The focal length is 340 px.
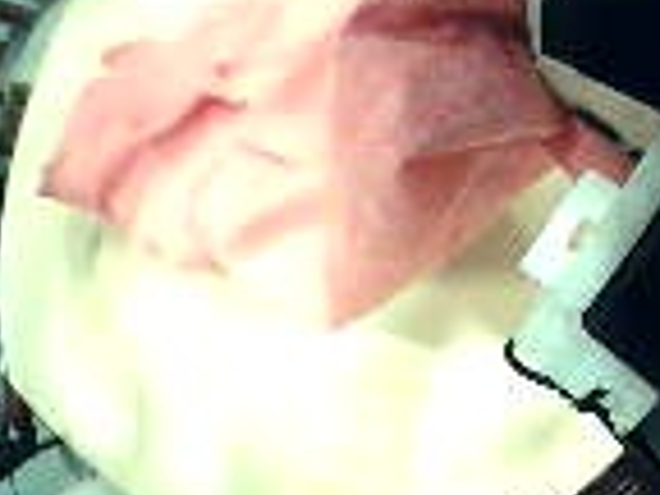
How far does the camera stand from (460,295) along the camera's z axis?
217 millimetres

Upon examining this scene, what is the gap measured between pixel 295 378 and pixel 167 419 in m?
0.173

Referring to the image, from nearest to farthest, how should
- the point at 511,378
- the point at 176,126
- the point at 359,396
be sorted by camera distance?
the point at 511,378
the point at 359,396
the point at 176,126

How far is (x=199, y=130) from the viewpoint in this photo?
273 millimetres

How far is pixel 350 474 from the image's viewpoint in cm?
23.8

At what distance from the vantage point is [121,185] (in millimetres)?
311

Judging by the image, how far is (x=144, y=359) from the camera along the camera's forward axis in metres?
0.340

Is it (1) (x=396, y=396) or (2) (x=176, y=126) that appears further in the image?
(2) (x=176, y=126)

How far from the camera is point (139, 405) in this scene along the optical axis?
0.345 m

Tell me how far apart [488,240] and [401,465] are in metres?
0.179

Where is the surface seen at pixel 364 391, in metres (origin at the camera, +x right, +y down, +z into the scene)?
(0.022, 0.105, 0.239)

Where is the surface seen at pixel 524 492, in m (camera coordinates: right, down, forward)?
(0.135, 0.176, 0.181)

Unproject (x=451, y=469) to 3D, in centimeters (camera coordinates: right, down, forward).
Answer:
(8.3, 16.1, 20.6)

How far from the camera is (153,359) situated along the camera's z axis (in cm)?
33.4

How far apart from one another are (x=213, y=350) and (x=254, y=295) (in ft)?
0.225

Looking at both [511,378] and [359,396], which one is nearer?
[511,378]

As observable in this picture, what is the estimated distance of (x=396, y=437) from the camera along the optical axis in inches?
8.88

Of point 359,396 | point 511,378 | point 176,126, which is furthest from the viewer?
point 176,126

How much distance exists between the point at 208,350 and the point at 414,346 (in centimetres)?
18.6

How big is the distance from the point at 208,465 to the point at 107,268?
0.786 ft

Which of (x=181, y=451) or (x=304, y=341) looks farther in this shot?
(x=181, y=451)

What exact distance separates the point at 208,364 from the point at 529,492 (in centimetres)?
29.0

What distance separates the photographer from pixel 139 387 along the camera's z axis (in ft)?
1.128
